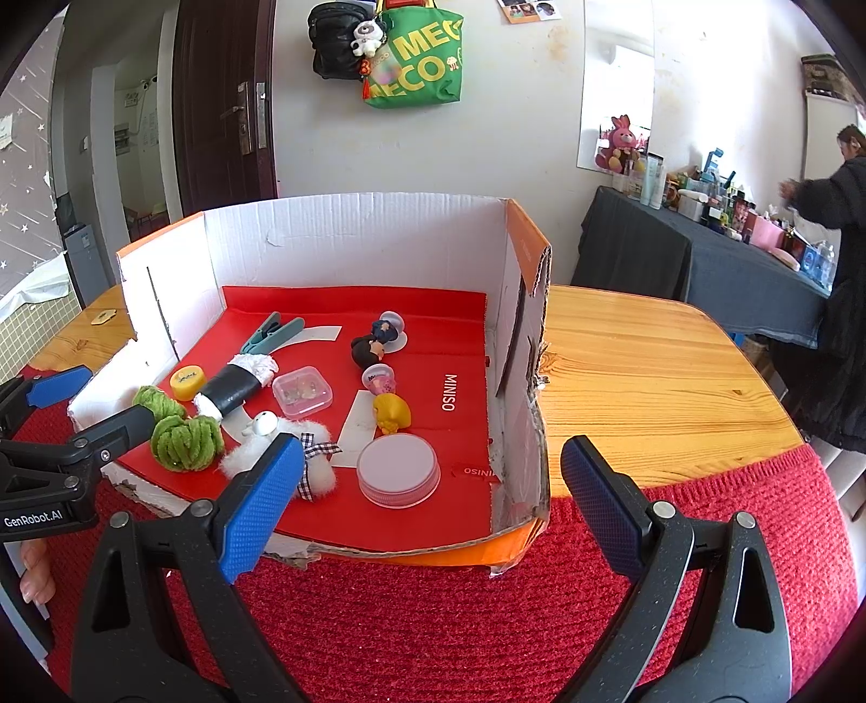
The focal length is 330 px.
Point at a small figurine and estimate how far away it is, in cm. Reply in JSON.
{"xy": [392, 413], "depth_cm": 17.5}
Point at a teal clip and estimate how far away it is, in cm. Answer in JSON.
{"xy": [271, 335], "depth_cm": 24.2}
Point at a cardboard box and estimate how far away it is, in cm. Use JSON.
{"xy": [410, 240], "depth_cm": 24.9}
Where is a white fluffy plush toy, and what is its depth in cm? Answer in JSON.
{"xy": [320, 479], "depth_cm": 14.3}
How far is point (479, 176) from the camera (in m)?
1.110
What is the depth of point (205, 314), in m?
0.264
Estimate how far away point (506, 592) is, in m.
0.115
